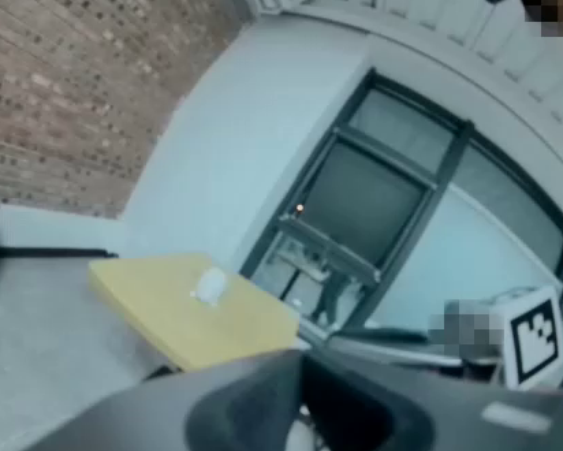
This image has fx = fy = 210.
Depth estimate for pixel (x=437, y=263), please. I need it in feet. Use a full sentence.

The depth at pixel (x=437, y=263) is 4.0 ft.

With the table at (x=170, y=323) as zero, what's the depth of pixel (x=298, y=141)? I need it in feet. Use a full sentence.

The depth of pixel (x=298, y=141) exceeds that of the table at (x=170, y=323) by 2.5 ft.

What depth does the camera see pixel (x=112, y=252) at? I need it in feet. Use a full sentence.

Looking through the camera, pixel (x=112, y=252) is about 5.3 ft away.

